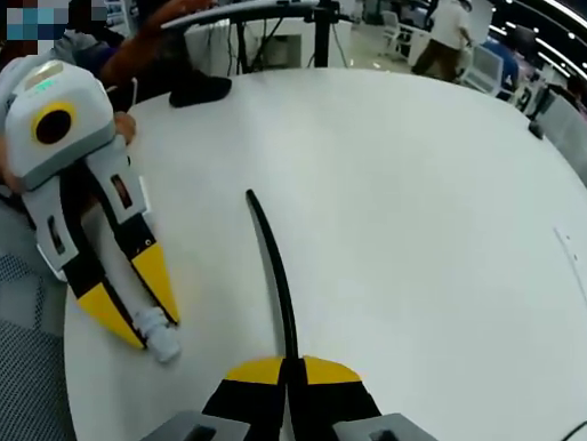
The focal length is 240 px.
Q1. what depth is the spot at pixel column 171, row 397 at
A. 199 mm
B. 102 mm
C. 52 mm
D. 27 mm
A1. B

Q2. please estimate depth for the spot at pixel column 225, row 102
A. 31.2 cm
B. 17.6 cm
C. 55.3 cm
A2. A

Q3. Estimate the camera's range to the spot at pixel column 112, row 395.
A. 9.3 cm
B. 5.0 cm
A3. A

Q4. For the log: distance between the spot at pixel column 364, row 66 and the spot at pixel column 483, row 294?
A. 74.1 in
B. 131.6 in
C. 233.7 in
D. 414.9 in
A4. B

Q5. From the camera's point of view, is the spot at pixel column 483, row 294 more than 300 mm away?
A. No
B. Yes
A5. A

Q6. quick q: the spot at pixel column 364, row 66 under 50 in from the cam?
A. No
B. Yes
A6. A

